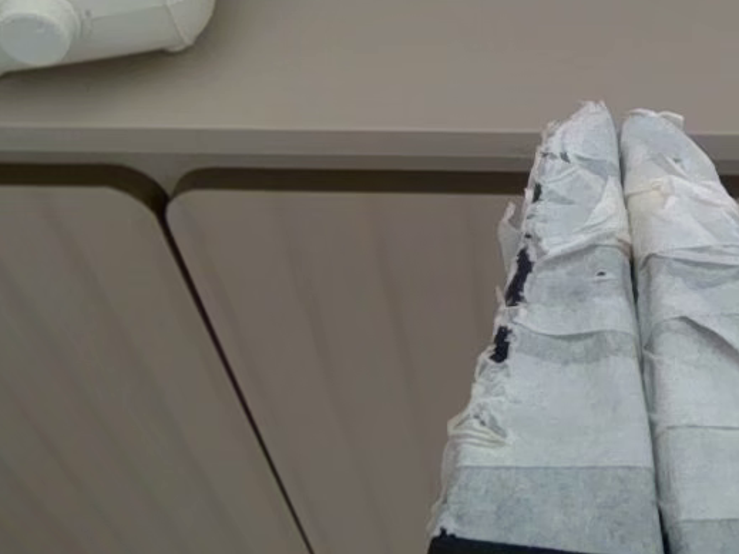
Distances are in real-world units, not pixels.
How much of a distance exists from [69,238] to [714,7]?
338 millimetres

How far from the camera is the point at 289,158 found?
17.13 inches

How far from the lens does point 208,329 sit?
534 mm

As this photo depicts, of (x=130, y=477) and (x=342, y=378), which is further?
(x=130, y=477)

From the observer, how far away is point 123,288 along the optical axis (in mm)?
515

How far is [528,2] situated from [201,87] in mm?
163

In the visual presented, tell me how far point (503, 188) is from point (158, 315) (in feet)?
0.69

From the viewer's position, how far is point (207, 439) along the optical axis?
62.6cm

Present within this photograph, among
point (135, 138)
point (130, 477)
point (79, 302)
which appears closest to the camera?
point (135, 138)

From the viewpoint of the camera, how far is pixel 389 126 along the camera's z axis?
0.40 m

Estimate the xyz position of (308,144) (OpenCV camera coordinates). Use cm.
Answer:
(-2.5, -5.8, 41.6)

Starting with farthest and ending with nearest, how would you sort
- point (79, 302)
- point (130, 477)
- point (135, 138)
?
point (130, 477) → point (79, 302) → point (135, 138)

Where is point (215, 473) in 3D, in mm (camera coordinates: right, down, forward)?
(-97, 129, 658)

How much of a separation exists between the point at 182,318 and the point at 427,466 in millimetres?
189

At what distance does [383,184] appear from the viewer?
0.43m

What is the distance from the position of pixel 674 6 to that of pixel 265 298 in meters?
0.26

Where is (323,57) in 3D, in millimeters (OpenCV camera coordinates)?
(-20, -104, 444)

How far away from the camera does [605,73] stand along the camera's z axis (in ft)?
1.34

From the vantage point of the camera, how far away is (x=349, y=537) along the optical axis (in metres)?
0.71

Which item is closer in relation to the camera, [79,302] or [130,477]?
[79,302]

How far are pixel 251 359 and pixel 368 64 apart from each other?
192 mm

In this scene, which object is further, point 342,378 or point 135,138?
point 342,378

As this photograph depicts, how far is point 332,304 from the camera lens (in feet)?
1.63
